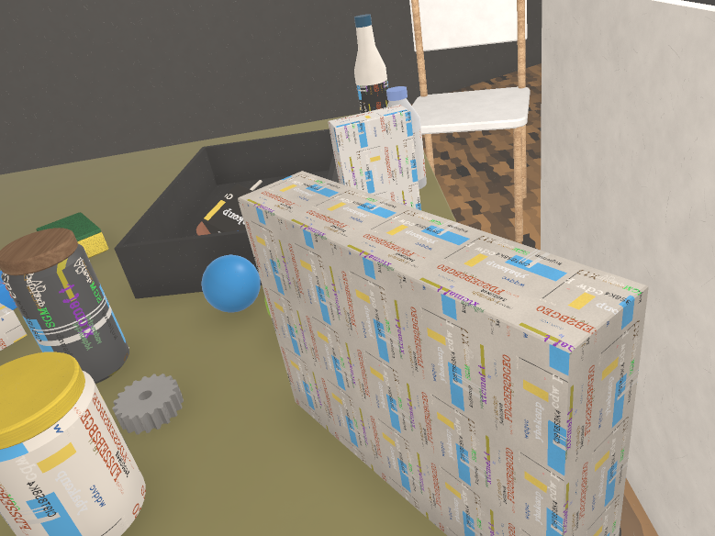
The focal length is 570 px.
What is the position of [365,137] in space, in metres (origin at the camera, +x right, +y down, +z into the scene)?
(0.010, -0.157, 0.681)

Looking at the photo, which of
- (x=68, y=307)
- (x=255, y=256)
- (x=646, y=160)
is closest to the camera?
(x=255, y=256)

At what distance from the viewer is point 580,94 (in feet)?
3.638

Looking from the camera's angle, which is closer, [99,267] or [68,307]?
[68,307]

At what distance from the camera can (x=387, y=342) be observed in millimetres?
332

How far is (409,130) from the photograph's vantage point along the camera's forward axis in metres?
0.693

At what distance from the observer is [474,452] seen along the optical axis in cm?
30.8

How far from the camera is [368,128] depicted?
2.222 ft

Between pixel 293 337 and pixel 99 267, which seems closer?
pixel 293 337

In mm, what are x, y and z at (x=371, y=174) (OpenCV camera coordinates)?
(17, -116, 705)

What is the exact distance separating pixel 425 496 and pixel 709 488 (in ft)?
2.310

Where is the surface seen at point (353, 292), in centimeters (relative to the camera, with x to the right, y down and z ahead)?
(-0.2, 1.4, 33.8)

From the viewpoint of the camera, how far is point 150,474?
472mm

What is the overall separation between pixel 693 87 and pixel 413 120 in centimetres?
36.9

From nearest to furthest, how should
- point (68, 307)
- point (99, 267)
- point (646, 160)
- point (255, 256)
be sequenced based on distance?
point (255, 256), point (68, 307), point (99, 267), point (646, 160)

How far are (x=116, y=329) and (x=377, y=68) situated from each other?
0.686 meters

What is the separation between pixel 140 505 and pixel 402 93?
0.633 meters

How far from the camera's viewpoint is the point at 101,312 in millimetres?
573

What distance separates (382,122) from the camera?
0.679 m

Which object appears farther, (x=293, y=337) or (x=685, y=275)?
(x=685, y=275)

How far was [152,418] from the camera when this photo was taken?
20.08 inches

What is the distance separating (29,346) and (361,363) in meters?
0.495

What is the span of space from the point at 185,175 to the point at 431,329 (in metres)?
0.724
